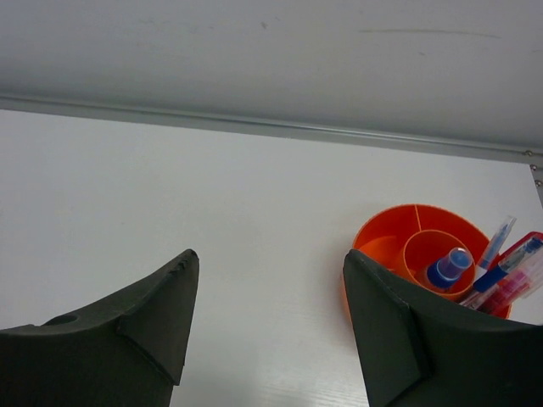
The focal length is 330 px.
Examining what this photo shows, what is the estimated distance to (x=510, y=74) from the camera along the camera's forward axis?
452 millimetres

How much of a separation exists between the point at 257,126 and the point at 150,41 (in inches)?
8.07

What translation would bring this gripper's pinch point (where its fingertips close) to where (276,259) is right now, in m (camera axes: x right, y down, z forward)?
(0.003, 0.045, 0.271)

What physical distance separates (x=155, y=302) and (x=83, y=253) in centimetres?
39.8

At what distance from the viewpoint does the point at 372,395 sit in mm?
109

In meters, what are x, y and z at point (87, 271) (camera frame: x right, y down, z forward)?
(-0.235, 0.083, 0.414)

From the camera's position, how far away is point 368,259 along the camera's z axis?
0.412 ft

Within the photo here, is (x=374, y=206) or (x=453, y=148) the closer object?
(x=374, y=206)

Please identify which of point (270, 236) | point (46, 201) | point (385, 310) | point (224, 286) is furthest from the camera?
point (46, 201)

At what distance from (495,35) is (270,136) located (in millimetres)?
329

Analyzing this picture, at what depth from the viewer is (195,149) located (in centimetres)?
51.8

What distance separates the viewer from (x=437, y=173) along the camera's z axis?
0.489 m

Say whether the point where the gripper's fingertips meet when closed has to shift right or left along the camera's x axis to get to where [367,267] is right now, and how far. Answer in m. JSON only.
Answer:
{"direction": "right", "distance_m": 0.034}

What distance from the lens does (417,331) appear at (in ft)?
0.241

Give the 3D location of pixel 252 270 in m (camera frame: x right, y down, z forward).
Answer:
(-0.029, 0.079, 0.413)

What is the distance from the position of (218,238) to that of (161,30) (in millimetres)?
315

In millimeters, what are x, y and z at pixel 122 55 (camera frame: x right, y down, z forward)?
(-244, -239, 526)

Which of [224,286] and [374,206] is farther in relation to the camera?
[374,206]

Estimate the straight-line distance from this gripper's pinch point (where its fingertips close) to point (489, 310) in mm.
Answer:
250

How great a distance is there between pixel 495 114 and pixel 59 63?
710 millimetres

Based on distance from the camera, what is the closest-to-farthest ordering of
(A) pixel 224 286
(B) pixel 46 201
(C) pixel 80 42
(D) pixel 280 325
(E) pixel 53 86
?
(D) pixel 280 325 < (A) pixel 224 286 < (B) pixel 46 201 < (C) pixel 80 42 < (E) pixel 53 86

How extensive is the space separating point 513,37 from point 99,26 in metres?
0.569

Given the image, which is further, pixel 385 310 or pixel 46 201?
pixel 46 201

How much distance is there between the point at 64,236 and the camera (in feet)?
1.444

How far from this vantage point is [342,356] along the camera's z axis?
14.15 inches

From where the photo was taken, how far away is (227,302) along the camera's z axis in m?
0.392

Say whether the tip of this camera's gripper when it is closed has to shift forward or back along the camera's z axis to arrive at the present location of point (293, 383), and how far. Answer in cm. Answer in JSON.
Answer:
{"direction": "forward", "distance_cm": 19.7}
